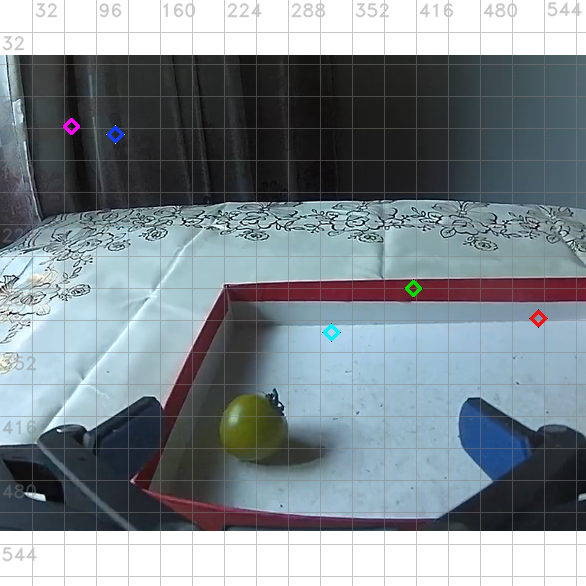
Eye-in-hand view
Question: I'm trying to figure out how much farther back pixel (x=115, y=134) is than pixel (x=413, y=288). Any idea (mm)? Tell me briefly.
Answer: Relative to the camera, pixel (x=115, y=134) is deeper than pixel (x=413, y=288) by 350 millimeters.

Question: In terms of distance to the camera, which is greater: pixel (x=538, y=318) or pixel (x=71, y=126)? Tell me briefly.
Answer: Of pixel (x=538, y=318) and pixel (x=71, y=126), the more distant from the viewpoint is pixel (x=71, y=126).

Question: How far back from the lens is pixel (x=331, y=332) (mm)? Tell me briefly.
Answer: The distance from the camera to pixel (x=331, y=332) is 327 millimeters.

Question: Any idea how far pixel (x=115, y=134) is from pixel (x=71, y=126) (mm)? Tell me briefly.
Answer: Pixel (x=71, y=126) lies at a distance from pixel (x=115, y=134) of about 76 millimeters.

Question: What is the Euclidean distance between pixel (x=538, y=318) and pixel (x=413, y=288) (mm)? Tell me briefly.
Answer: The 3D distance between pixel (x=538, y=318) and pixel (x=413, y=288) comes to 101 millimeters.

